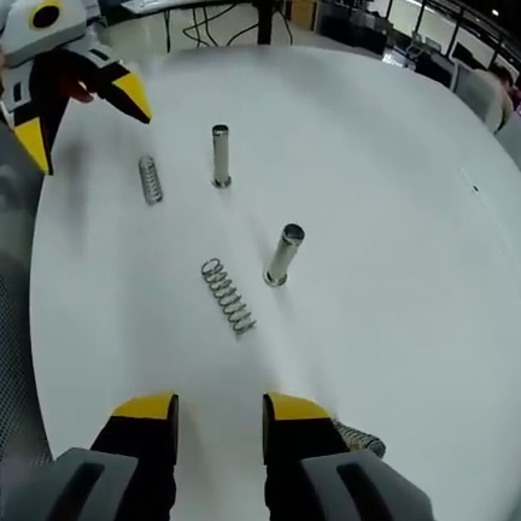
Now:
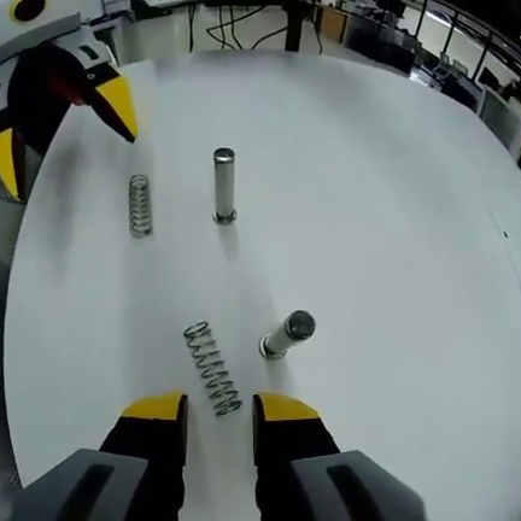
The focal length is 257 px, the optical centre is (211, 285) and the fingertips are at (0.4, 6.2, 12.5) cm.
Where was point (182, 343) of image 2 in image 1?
[200, 280]
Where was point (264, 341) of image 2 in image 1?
[267, 270]
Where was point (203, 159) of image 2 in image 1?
[198, 140]
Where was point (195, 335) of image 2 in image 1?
[211, 272]
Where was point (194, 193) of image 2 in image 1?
[195, 167]
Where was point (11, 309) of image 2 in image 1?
[35, 284]
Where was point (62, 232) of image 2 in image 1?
[79, 211]
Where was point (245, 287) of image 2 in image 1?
[244, 237]
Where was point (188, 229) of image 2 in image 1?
[192, 195]
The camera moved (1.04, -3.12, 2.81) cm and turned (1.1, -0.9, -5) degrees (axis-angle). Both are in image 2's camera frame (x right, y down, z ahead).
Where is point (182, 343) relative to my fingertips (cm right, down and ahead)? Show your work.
Match in image 1: (200, 280)
Lens distortion: small
Without the rotation = (200, 280) rotated by (-1.1, 0.9, 5) degrees = (204, 284)
Disparity in y = 284 - 343 = -59 px
Pixels from centre = 284 - 285 = -1 px
Depth = (focal length * move down - pixels from centre * move ahead) / disparity = (257 * (-3.12) - (-1) * 2.81) / (-59) = (-801.84 - (-2.81)) / (-59) = -799.03 / (-59) = 13.5 cm
Right of the camera = (x - centre x) * depth / focal length = (182 - 211) * 13.5 / 257 = -1.5 cm
Down from the camera = (y - centre y) * depth / focal length = (343 - 285) * 13.5 / 257 = 3.0 cm
From the fingertips = (right, down, depth) - fingertips = (-1.5, 3.0, 13.5) - (0.4, 6.2, 12.5) = (-1.9, -3.2, 1.0) cm
If I closed now, would that point be between the fingertips? no
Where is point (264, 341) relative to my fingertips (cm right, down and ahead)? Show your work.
Match in image 1: (267, 270)
Lens distortion: small
Without the rotation = (267, 270) rotated by (-1.1, 0.9, 5) degrees = (272, 280)
Disparity in y = 280 - 341 = -61 px
Pixels from centre = 280 - 285 = -5 px
Depth = (focal length * move down - pixels from centre * move ahead) / disparity = (257 * (-3.12) - (-5) * 2.81) / (-61) = (-801.84 - (-14.05)) / (-61) = -787.79 / (-61) = 12.9 cm
Right of the camera ≈ 2.8 cm
Down from the camera ≈ 2.9 cm
From the fingertips = (right, down, depth) - fingertips = (2.8, 2.9, 12.9) - (0.4, 6.2, 12.5) = (2.4, -3.3, 0.4) cm
If I closed now, would that point be between the fingertips? no
